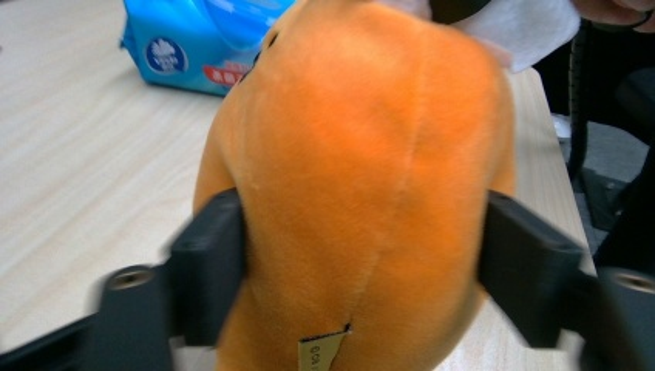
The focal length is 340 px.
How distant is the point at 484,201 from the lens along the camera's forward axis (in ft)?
0.28

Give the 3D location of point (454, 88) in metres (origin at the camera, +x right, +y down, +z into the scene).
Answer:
(0.029, -0.022, 0.076)

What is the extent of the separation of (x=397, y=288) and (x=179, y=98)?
0.851 ft

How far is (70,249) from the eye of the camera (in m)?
0.17

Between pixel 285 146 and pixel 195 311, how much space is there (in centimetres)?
3.9

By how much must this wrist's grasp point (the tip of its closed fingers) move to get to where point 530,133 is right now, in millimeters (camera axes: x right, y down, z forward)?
(163, -52, 169)

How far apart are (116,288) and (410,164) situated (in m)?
0.06

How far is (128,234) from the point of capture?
0.18 m

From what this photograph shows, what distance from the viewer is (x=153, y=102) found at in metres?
0.27

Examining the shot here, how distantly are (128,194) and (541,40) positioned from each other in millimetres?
215

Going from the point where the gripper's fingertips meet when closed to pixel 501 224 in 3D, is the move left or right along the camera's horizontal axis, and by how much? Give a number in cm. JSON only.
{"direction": "right", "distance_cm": 3.2}

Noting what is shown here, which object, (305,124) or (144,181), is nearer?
(305,124)

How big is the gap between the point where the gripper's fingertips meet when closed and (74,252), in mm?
153

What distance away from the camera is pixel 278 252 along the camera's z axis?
79mm

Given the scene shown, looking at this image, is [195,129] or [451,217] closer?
[451,217]

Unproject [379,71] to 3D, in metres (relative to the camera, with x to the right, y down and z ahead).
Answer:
(0.011, -0.025, 0.073)

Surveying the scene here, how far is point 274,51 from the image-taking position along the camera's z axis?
82 millimetres

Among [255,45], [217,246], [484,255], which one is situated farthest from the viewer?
[255,45]

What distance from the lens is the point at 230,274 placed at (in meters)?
0.08

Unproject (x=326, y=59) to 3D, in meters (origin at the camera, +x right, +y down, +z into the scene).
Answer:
(0.000, -0.032, 0.086)

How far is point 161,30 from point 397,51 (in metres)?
0.23

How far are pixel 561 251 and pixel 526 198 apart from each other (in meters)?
0.18

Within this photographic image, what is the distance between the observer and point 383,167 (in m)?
0.07

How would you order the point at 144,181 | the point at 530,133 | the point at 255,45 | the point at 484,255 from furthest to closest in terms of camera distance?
the point at 530,133, the point at 255,45, the point at 144,181, the point at 484,255

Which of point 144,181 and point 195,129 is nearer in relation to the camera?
point 144,181

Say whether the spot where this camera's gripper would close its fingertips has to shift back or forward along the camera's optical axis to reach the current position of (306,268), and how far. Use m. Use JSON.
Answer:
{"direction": "back", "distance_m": 0.036}

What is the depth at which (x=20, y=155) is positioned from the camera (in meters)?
0.22
